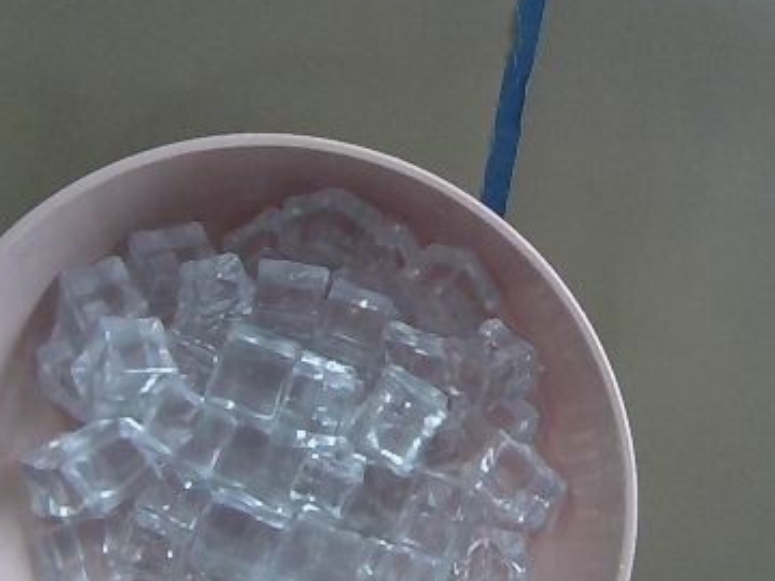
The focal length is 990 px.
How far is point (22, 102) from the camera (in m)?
0.363
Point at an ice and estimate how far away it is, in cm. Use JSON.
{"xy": [160, 250], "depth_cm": 31.3}
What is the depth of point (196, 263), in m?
0.310
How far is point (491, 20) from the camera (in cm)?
36.6
